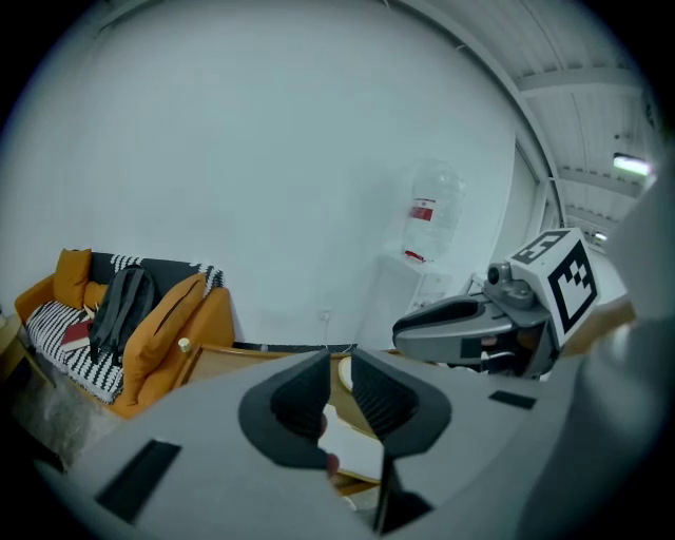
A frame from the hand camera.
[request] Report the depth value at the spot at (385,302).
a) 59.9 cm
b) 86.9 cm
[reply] b
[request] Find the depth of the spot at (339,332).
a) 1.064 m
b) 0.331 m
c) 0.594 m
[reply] a
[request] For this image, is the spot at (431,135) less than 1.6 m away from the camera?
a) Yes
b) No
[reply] a
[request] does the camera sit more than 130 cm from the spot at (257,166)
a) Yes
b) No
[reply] b
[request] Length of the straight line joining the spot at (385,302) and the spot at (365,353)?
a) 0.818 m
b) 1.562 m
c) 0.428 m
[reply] a
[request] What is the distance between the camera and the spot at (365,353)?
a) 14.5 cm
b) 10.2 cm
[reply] b
